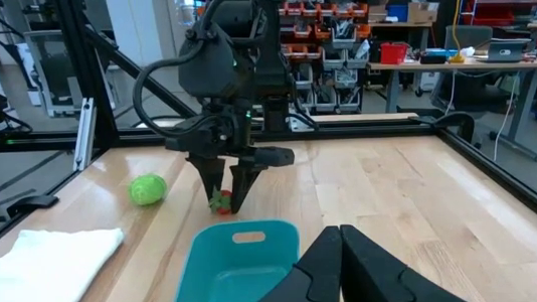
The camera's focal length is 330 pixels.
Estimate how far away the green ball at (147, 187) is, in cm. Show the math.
Real span ~ 4.4 cm
Endpoints: (144, 175), (151, 203)
Apparent span = sqrt((151 - 144)**2 + (203 - 175)**2) = 29 px
Distance from the camera = focal length * real span / apparent span = 330 * 4.4 / 29 = 50.1 cm
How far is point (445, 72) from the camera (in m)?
2.769
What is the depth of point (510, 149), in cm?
298.9
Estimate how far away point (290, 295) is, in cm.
6.0
